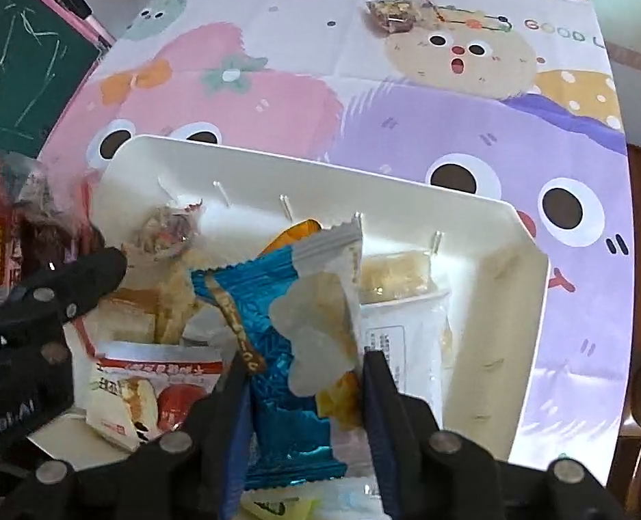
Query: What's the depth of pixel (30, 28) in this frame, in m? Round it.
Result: Approx. 0.55 m
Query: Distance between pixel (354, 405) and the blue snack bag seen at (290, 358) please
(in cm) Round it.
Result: Approx. 2 cm
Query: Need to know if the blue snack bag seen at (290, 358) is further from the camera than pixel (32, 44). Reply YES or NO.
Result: NO
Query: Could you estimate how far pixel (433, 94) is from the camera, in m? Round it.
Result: Approx. 0.38 m
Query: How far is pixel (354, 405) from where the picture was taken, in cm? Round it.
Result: Approx. 11 cm
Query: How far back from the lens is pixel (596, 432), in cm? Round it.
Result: Approx. 25 cm
